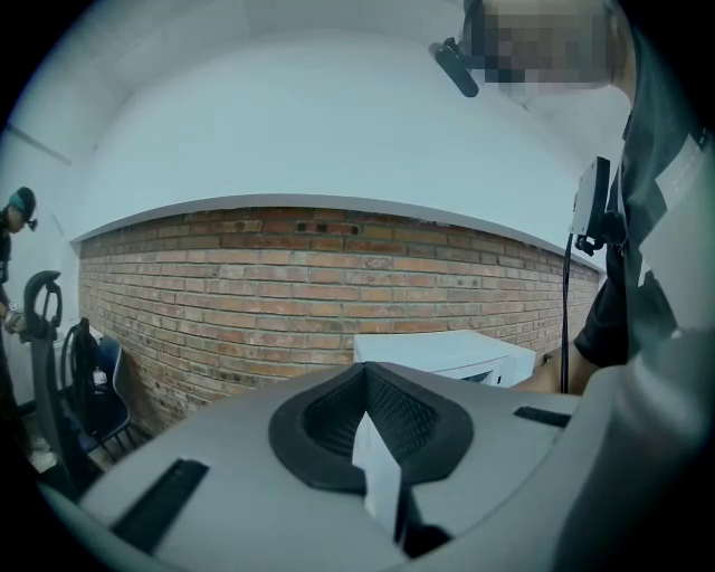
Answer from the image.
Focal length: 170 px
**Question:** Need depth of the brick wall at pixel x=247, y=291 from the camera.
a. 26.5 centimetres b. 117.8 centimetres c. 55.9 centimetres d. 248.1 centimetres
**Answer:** c

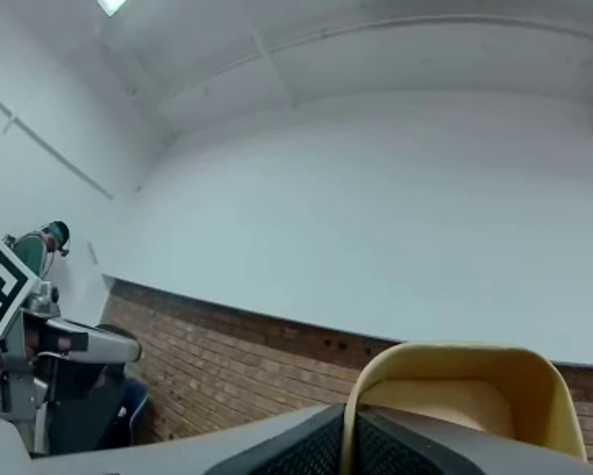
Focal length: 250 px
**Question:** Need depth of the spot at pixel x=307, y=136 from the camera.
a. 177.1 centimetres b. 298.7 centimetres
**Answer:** a

